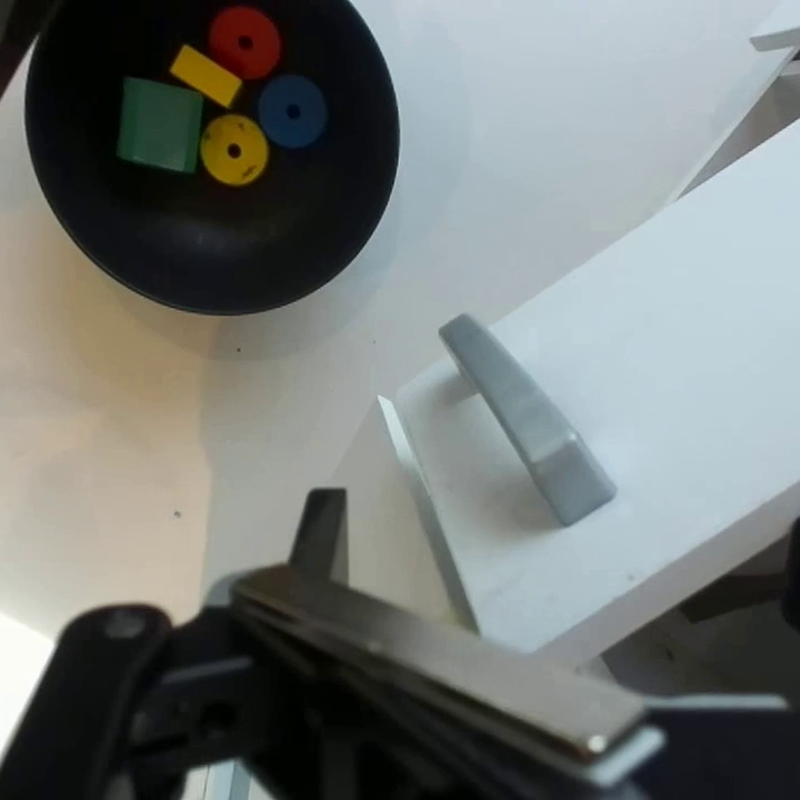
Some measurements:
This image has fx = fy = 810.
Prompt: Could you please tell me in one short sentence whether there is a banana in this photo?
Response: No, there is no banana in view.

Prompt: Determine whether the green block at (x=159, y=126) is wider than 6 centimetres.
Response: No

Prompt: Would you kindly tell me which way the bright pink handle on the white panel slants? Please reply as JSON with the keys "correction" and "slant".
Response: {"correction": "The handle is grey, not bright pink.", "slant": "from upper left to lower right"}

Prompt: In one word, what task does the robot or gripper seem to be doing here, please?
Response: Opening

